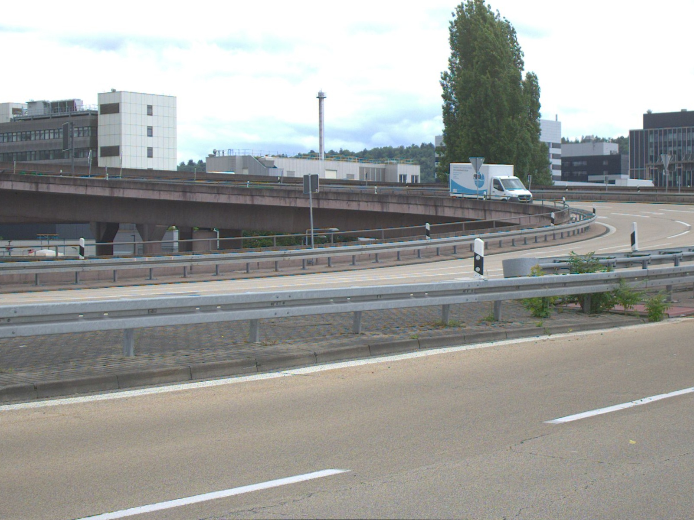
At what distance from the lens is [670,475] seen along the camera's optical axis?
962 centimetres

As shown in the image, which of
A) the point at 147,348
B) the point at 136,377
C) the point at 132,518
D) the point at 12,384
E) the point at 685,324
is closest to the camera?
the point at 132,518

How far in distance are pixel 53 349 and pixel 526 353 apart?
18.2ft

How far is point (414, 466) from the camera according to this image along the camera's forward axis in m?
9.83

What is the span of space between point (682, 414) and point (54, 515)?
644cm

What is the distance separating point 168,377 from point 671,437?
5230 millimetres

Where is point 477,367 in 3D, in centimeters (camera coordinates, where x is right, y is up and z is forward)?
(142, -116, 1618)

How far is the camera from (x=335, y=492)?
8820mm

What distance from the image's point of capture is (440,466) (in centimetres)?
987

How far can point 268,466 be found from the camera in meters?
9.70

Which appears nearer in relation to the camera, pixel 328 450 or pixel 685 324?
pixel 328 450

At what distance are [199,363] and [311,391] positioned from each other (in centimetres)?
162

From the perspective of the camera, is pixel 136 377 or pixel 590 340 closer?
pixel 136 377

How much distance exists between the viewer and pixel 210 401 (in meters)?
13.2

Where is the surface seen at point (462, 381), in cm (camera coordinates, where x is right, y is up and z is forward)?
(116, -121, 1495)

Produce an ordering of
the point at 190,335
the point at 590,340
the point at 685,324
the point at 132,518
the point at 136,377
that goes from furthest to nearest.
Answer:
the point at 685,324, the point at 590,340, the point at 190,335, the point at 136,377, the point at 132,518

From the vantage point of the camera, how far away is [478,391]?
1415 cm

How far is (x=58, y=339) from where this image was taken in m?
17.3

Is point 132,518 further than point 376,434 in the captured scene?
No

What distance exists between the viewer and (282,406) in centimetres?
1292

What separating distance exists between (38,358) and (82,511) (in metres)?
7.29

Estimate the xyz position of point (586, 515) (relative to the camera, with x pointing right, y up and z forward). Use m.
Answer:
(1.31, -1.40, 8.18)

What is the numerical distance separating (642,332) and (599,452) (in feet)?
35.1
